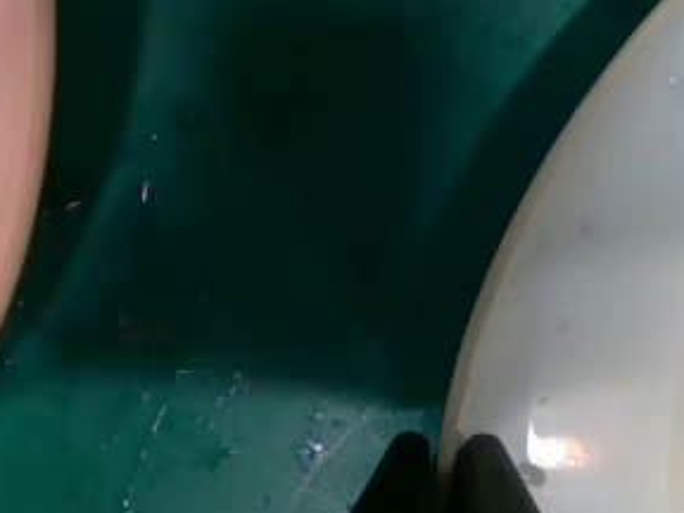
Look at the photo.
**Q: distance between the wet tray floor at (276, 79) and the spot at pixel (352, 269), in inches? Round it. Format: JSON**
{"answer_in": 1}

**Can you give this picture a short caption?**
Gripper at the edge of a pale dish

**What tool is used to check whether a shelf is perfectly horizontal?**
A spirit level

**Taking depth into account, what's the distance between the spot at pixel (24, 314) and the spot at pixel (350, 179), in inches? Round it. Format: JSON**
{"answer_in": 2}

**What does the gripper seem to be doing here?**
It seems to be gripping the rim of a white dish to pick it up or put it down.

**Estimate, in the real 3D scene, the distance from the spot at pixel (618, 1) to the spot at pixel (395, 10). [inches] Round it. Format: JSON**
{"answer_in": 1}

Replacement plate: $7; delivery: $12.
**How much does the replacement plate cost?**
The replacement plate costs $7.

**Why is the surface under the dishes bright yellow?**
It isn't yellow; the surface is dark green.

